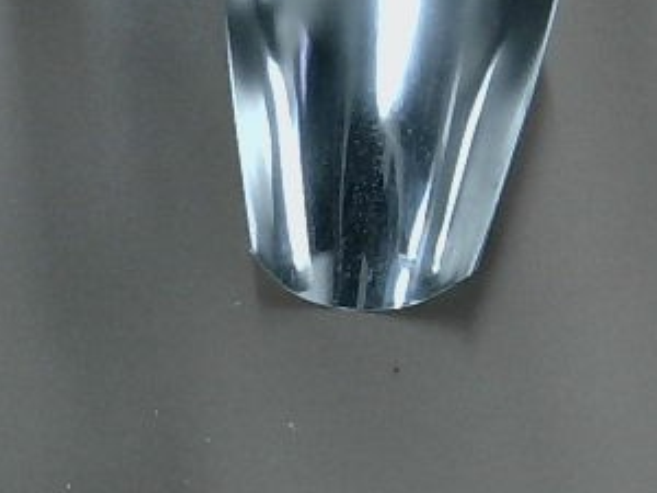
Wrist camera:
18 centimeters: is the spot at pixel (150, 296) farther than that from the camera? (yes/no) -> Yes.
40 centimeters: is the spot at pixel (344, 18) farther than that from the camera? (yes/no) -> No.
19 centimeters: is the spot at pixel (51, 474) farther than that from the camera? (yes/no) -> Yes.
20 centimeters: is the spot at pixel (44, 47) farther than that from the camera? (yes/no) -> Yes.
